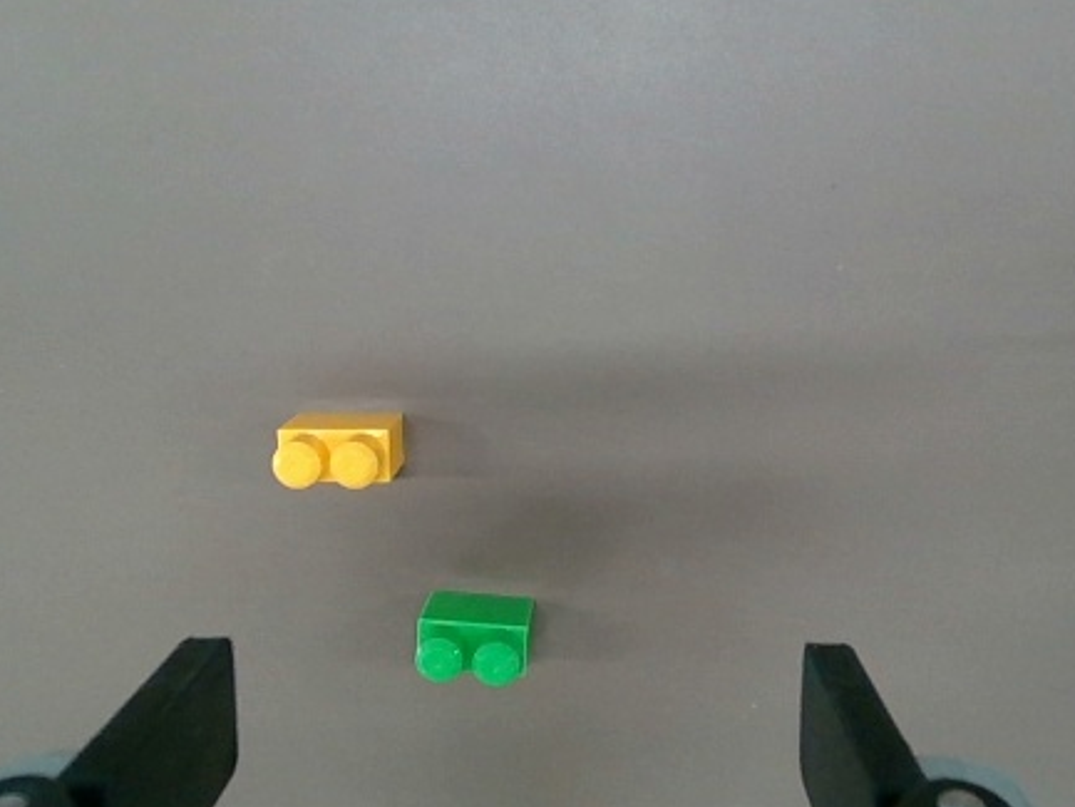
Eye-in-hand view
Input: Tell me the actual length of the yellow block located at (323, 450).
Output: Around 2.7 inches, longest side.
